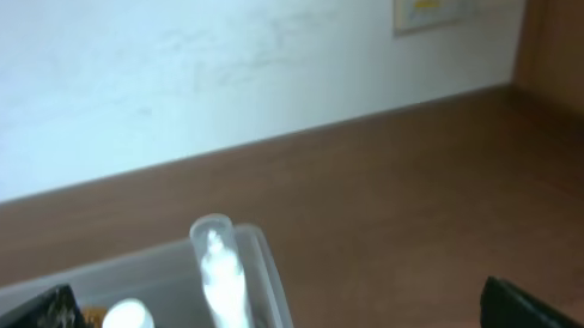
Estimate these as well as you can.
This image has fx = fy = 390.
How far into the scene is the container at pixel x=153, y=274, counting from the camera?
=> approx. 33.8cm
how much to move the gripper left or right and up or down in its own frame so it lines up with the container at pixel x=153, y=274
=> 9.7cm to the left, then 15.7cm down
